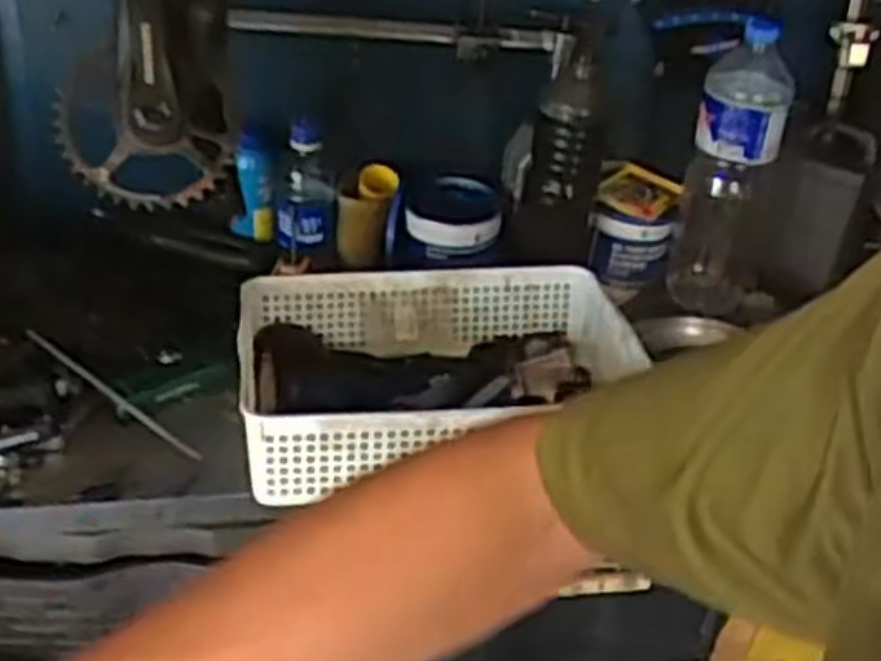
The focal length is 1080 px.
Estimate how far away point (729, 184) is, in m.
1.094
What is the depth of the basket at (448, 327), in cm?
94.9
